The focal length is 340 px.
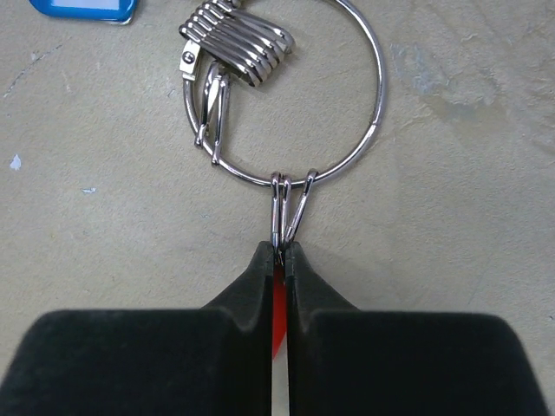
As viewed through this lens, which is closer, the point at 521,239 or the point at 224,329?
the point at 224,329

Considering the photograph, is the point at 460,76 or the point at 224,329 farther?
the point at 460,76

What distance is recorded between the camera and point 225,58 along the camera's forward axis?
0.136 meters

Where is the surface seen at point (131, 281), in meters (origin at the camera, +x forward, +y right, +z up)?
(0.161, -0.072, -0.033)

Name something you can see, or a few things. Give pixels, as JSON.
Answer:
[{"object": "red tag", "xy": [277, 303]}, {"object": "keyring", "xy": [379, 96]}]

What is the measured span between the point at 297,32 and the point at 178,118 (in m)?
0.062

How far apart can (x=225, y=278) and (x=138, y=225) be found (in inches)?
1.86

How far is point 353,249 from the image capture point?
151 mm

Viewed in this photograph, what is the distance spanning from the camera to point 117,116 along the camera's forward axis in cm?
15.0

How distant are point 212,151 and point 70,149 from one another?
0.219 ft

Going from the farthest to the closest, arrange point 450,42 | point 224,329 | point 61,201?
point 61,201
point 450,42
point 224,329

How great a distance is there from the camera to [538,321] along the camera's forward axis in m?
0.150

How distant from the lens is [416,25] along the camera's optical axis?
0.446ft

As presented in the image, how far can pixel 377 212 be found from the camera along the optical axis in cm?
14.8

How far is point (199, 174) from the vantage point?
15.1 cm

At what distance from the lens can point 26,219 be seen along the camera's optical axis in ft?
0.528

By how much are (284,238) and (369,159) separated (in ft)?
0.164

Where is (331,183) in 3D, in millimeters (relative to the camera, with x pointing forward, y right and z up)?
(148, 21, 13)
